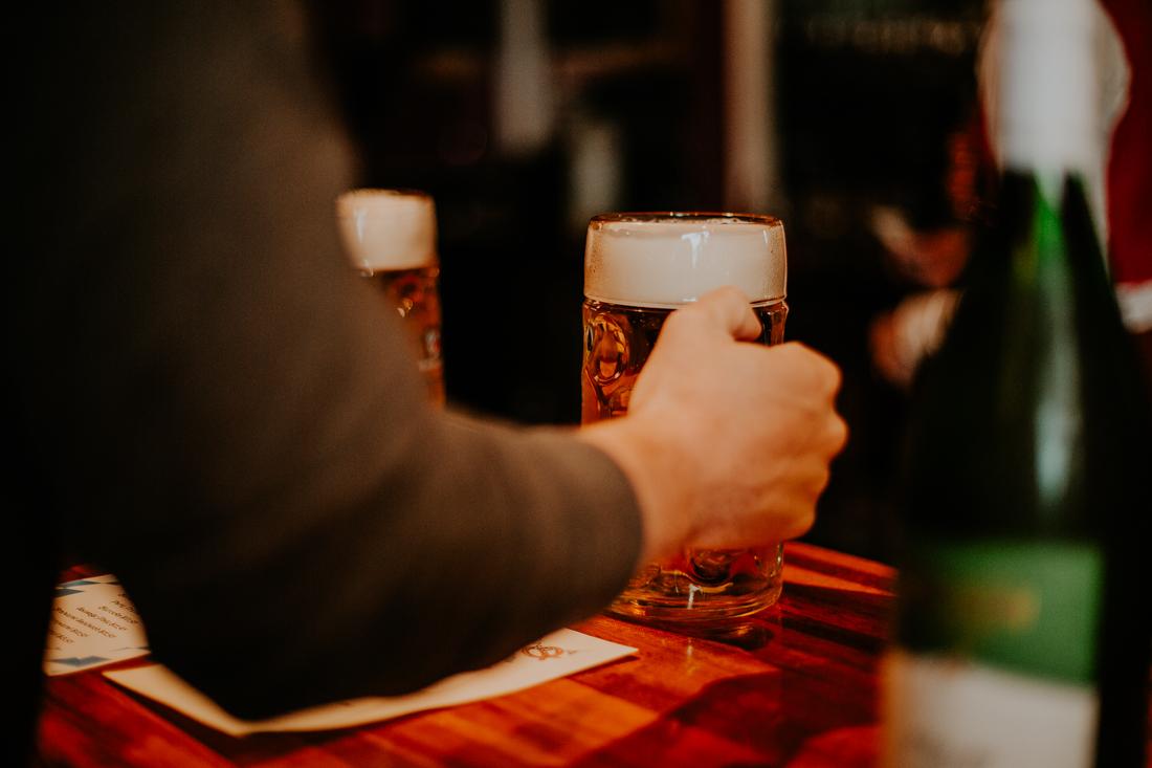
How far does the second beer mug at (622, 348) lie from the point of view of this shot?
A) 2223 millimeters
B) 773 millimeters
C) 456 millimeters
D) 1311 millimeters
B)
If you measured straight from point (100, 655) to the second beer mug at (622, 348) with a ruler, what would you get?
A) 265 millimeters
B) 161 millimeters
A)
Tell me which of point (157, 528) and point (100, 655) is more distant from the lens.
A) point (100, 655)
B) point (157, 528)
A)
Report the depth difference of point (759, 631) with respect to point (58, 129).
A) 112 millimeters
B) 25 millimeters
C) 53 millimeters
D) 237 millimeters
D)
Tell me how far it is between point (759, 631) and point (58, 129).
A) 233 millimeters
B) 384 millimeters
B)
